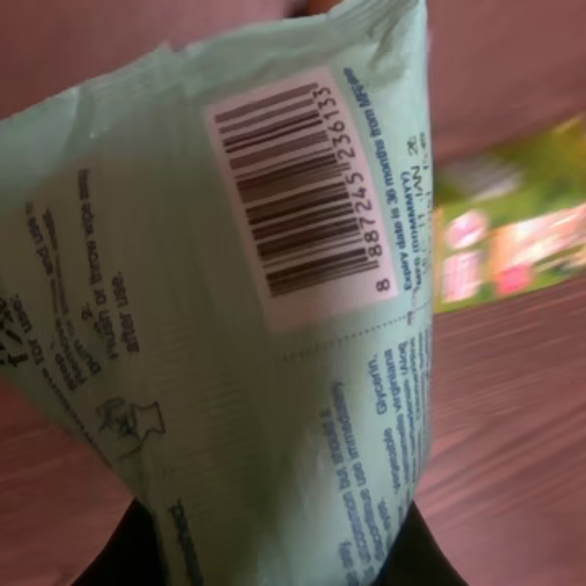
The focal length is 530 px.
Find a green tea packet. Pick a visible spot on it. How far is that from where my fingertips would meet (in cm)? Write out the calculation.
Where the fingertips would meet: pixel (254, 482), depth ~ 9.5 cm
Green tea packet: pixel (577, 189), depth ~ 23.8 cm
Ahead = object depth - fingertip depth = 23.8 - 9.5 = 14.3 cm
Right of the fingertips ~ 14.5 cm
Down from the fingertips ~ -8.2 cm
Distance = sqrt(ahead**2 + right**2 + down**2) = sqrt(14.3**2 + 14.5**2 + (-8.2)**2) = 22.0 cm
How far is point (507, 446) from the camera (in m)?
0.315
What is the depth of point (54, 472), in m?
0.286
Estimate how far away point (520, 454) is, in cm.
31.8
